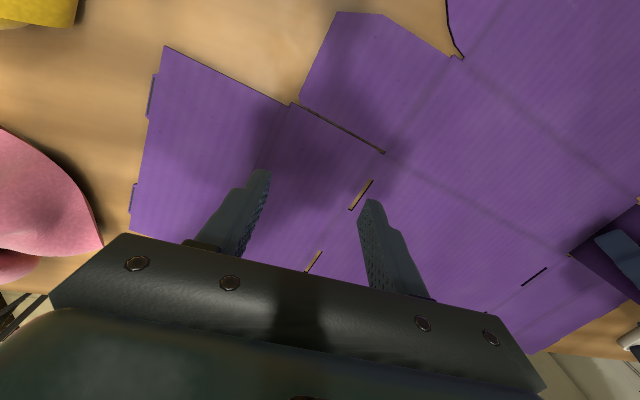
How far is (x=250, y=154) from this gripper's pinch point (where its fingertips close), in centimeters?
6.8

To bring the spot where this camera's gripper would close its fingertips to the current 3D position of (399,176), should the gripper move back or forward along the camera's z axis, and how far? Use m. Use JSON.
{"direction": "forward", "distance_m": 0.048}

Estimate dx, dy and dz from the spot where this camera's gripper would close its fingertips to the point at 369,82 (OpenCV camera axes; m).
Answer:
(0.036, -0.079, 0.009)

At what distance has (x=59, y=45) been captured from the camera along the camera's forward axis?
5.66 inches

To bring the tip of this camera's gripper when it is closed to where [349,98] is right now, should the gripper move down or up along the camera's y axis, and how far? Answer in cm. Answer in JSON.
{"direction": "up", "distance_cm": 7.0}

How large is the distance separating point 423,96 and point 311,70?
0.081m

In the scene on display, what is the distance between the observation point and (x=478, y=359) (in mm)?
58

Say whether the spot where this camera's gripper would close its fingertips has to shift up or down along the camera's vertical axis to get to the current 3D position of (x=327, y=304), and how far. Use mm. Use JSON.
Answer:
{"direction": "down", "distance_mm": 27}

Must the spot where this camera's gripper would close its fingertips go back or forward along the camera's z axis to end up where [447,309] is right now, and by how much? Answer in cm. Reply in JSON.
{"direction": "back", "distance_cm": 8.3}

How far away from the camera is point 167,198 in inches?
7.78

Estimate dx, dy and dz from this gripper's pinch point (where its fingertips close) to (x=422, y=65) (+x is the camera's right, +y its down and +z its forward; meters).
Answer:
(0.071, -0.089, 0.006)

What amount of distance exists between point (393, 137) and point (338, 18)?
86mm

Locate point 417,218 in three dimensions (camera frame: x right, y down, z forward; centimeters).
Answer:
(9.2, 1.8, 22.5)

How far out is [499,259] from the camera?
0.858 ft

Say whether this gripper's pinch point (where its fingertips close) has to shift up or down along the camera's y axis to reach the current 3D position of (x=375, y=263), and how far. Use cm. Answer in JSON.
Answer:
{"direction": "down", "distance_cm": 3.2}

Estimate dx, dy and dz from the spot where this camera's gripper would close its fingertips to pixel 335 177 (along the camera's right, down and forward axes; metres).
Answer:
(0.015, -0.017, 0.045)

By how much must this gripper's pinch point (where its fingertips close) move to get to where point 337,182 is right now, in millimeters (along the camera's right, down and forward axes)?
(17, -13, 47)

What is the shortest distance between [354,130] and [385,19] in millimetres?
68

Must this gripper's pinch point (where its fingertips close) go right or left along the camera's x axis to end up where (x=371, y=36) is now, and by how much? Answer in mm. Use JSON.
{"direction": "right", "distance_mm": 34}

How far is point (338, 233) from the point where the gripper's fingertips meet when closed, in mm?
85
